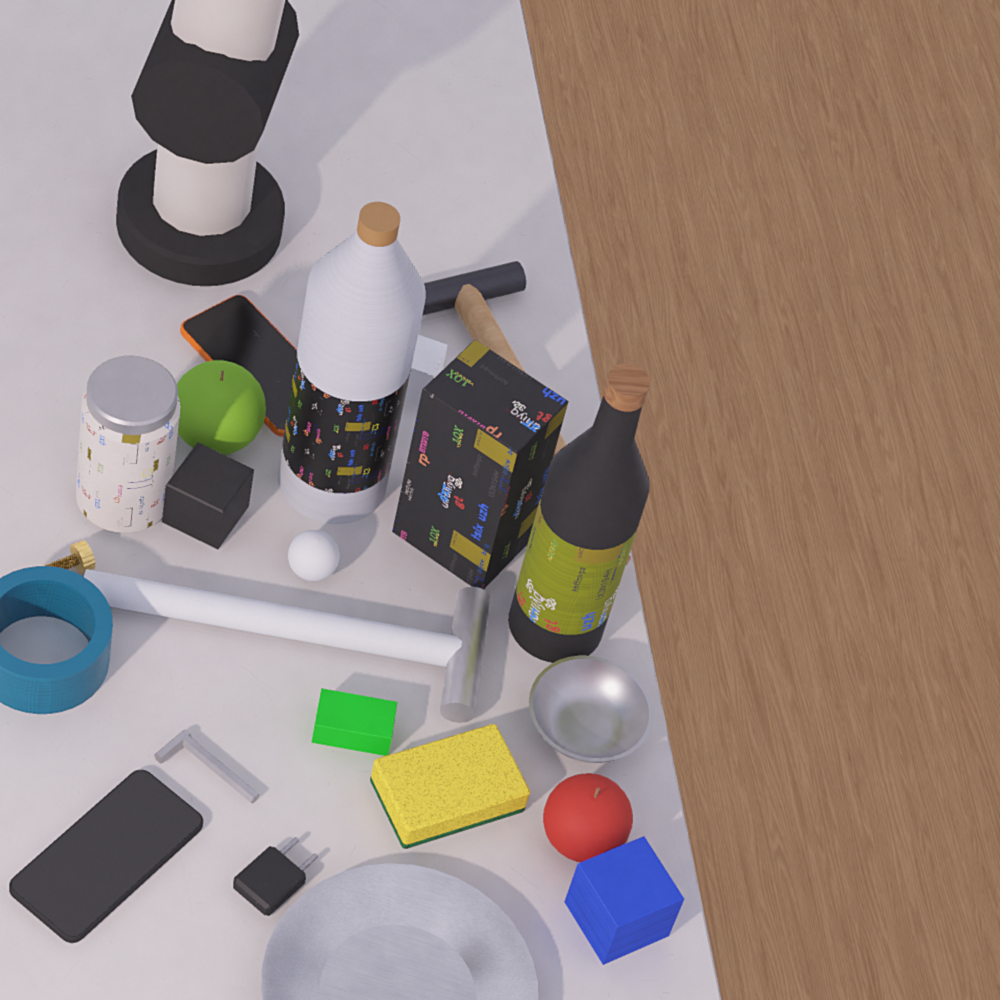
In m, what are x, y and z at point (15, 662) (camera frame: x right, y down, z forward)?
(-0.354, 0.119, 2.075)

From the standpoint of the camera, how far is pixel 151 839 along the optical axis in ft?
6.723

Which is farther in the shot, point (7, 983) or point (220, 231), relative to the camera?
point (220, 231)

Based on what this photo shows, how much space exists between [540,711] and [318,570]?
0.670 feet

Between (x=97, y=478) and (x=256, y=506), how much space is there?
14.6 cm

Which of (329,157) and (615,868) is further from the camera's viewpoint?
(329,157)

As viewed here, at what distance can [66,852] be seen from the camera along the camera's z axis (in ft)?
6.666

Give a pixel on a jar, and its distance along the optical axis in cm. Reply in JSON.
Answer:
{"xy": [127, 443], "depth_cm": 212.6}

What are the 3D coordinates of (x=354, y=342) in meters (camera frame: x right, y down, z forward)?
(-0.107, -0.116, 2.084)

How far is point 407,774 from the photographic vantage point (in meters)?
2.093

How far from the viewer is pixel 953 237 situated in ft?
12.560

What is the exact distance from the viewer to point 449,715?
2155 millimetres

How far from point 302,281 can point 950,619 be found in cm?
128.7

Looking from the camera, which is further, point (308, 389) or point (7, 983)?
point (308, 389)

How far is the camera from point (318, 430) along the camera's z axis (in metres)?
2.173

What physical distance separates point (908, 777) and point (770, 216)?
87.8cm

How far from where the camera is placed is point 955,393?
143.92 inches

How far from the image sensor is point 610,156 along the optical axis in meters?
3.819

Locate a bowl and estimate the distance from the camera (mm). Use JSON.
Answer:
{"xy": [590, 709], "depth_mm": 2184}
